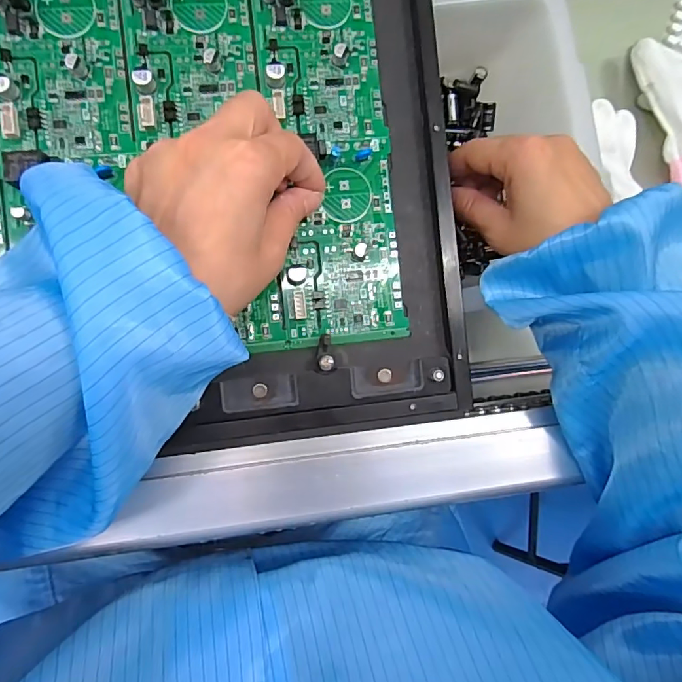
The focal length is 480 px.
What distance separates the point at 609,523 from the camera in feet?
0.918

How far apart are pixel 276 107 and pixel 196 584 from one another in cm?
26.0

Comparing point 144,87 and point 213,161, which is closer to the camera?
point 213,161

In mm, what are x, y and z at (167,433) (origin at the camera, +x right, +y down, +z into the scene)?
(-81, 43, 225)

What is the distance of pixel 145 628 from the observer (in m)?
0.227

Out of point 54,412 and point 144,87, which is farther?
point 144,87

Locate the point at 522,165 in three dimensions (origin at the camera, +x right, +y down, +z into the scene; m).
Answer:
(0.098, -0.095, 0.264)

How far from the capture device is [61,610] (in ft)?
0.901

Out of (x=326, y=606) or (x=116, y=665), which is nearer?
(x=116, y=665)

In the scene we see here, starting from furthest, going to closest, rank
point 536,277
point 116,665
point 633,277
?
point 536,277 > point 633,277 > point 116,665

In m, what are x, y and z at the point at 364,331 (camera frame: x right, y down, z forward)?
(0.013, -0.006, 0.282)

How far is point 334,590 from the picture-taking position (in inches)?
9.65

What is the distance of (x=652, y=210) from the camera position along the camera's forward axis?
0.772 feet

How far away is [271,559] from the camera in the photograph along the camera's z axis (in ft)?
0.935

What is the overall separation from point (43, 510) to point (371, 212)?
0.743ft

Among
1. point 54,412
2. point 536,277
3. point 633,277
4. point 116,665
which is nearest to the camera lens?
point 54,412

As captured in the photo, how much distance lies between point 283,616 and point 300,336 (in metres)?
0.144

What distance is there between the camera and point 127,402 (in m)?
0.180

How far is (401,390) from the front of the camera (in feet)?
0.914

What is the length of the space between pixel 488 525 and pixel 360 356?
0.906 meters

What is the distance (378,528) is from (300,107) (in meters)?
0.311

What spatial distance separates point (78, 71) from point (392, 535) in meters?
0.376

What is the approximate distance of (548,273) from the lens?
0.260 meters
